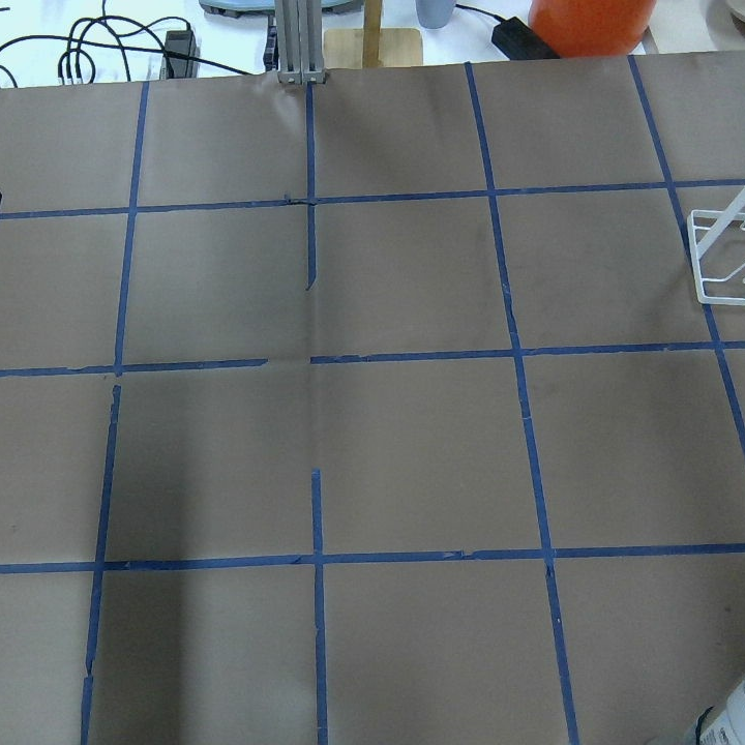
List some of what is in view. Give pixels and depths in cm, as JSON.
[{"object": "blue mug on desk", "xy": [433, 15], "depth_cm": 119.1}, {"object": "black power adapter", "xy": [179, 60], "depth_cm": 117.9}, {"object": "wooden stand base", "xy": [370, 46], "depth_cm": 114.3}, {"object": "aluminium frame post", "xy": [299, 22], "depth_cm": 96.8}]
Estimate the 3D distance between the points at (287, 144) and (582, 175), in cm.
40.7
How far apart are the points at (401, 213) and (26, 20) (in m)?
0.81
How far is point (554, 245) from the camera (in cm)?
93.6
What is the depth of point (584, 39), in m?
1.10
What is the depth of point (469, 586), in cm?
76.7
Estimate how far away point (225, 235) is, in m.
0.97
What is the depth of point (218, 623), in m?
0.77
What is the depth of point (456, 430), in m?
0.84
